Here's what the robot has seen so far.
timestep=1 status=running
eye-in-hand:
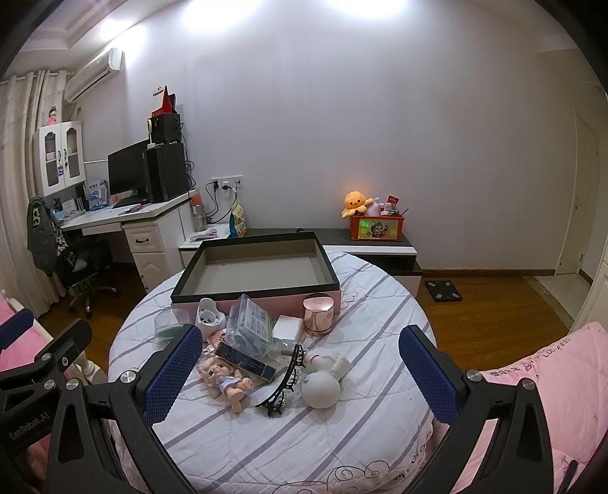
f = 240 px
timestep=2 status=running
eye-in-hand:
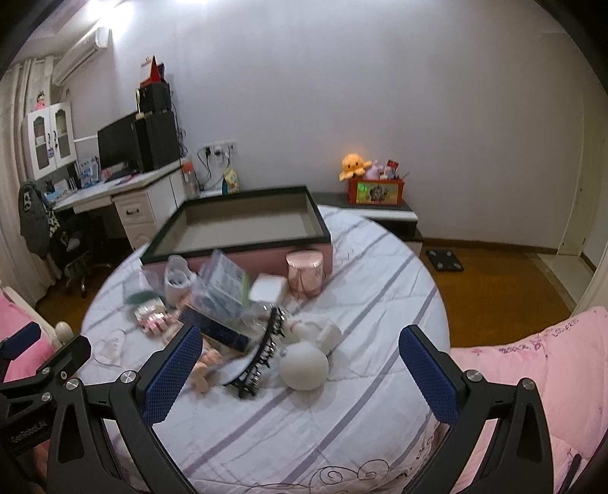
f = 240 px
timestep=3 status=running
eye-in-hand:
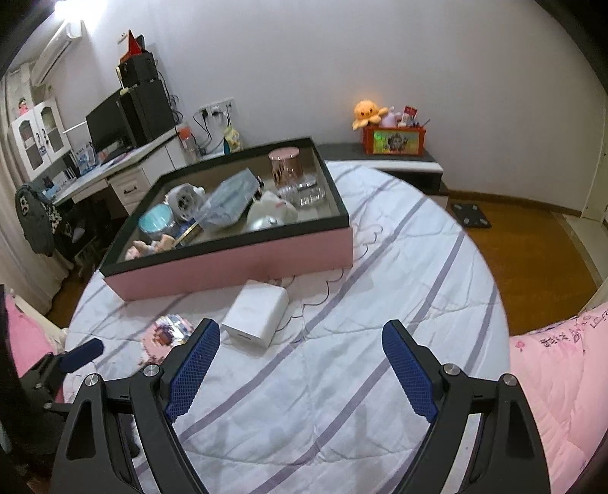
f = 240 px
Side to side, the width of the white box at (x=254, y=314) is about 42 mm.
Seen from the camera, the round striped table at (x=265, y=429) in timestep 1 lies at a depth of 208 mm.
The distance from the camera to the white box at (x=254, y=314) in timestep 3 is 181 mm.
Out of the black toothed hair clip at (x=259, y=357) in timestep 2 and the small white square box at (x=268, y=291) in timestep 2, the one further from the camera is the small white square box.
